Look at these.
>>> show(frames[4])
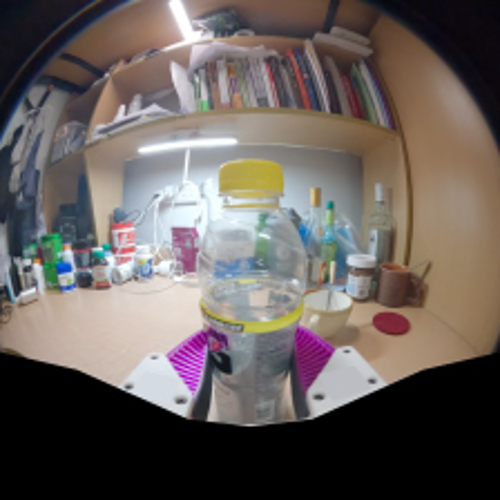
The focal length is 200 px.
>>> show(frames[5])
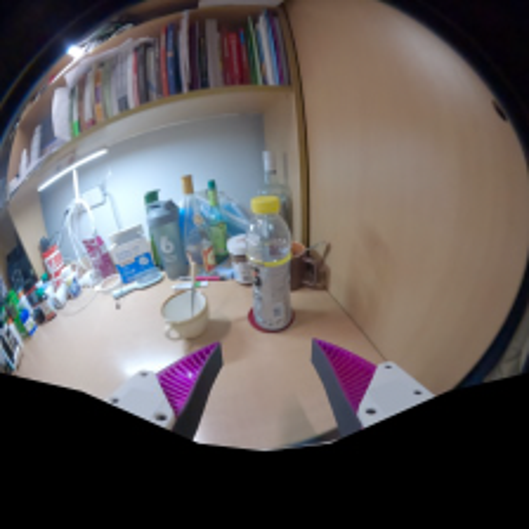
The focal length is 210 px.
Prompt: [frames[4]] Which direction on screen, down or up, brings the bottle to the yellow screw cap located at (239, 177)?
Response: Up.

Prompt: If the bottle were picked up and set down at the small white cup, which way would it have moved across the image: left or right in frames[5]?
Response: Left.

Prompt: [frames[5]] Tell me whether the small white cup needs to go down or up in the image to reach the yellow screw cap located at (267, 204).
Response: Up.

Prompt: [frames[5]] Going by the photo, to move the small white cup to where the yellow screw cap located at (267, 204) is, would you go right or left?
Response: Right.

